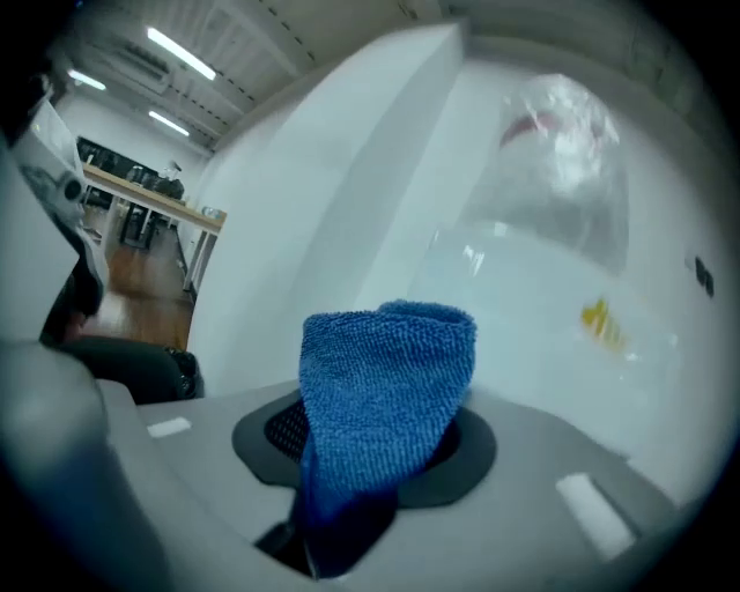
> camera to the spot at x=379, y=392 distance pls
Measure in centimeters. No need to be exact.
6cm, roughly.
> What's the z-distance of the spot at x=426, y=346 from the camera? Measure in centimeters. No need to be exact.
I'd say 6cm.
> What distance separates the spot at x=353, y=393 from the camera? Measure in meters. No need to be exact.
Approximately 0.07m.
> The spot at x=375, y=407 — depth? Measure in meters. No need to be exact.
Its depth is about 0.06m.
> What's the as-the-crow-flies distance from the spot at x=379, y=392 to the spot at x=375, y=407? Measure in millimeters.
Just about 6mm.
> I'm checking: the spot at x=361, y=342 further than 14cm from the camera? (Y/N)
N
